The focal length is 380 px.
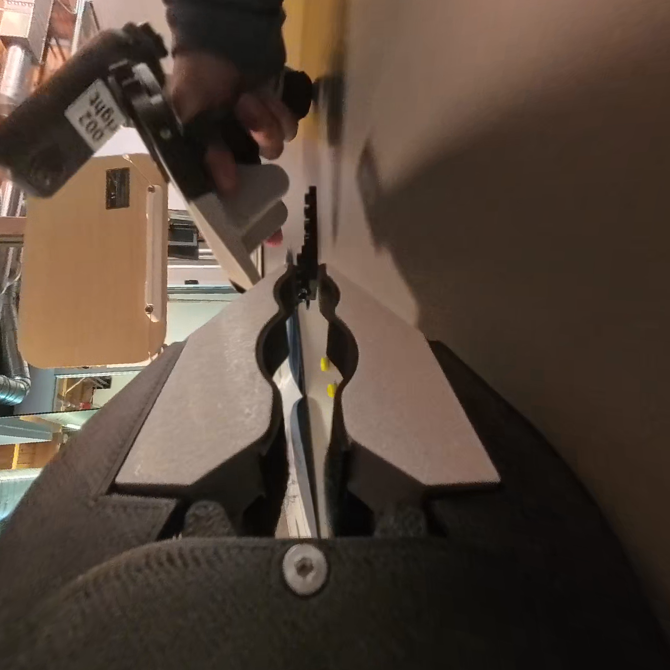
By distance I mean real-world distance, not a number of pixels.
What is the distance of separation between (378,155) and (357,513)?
6.13 inches

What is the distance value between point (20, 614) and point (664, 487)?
3.48 inches

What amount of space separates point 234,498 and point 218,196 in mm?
181

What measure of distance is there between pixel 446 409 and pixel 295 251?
0.906 ft

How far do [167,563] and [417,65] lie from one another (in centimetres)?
14.0

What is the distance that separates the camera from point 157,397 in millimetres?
79

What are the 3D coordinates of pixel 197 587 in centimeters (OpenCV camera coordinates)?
(-1.8, 3.1, 5.0)

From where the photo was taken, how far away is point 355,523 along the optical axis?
18.8 centimetres

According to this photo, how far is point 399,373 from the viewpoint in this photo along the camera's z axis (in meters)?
0.088

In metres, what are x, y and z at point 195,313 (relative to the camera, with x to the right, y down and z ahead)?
(-1.718, -0.291, 4.577)

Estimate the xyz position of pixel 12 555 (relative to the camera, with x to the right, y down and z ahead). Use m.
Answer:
(-0.046, 0.031, 0.054)

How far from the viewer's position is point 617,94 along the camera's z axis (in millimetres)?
61

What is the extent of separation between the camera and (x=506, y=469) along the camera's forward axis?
0.233 ft

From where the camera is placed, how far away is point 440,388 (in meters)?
0.086

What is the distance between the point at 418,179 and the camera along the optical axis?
0.390 feet

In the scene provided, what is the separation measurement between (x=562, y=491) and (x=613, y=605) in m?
0.016

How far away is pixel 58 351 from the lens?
563 mm

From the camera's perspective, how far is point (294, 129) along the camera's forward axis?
24.2 centimetres
